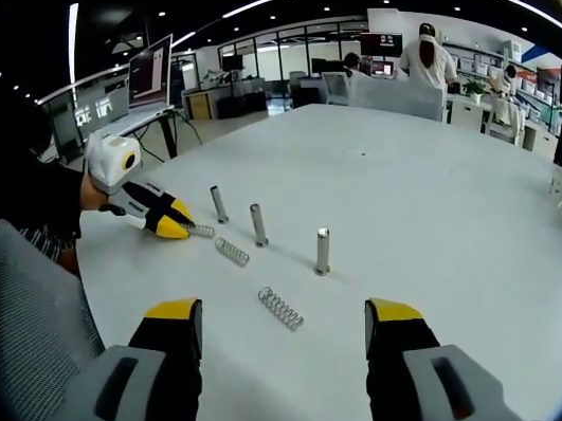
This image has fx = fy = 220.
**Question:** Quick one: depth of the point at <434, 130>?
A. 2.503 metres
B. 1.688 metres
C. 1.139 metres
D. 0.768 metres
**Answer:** D. 0.768 metres

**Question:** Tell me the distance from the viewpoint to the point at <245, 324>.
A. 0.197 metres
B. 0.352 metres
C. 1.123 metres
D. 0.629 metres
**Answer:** A. 0.197 metres

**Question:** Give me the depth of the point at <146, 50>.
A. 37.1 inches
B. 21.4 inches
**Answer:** B. 21.4 inches

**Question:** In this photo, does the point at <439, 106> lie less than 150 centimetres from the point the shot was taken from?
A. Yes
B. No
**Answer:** A. Yes

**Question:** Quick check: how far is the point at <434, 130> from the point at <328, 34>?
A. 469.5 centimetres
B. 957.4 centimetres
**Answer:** A. 469.5 centimetres

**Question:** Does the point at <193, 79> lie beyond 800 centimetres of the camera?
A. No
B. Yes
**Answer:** A. No

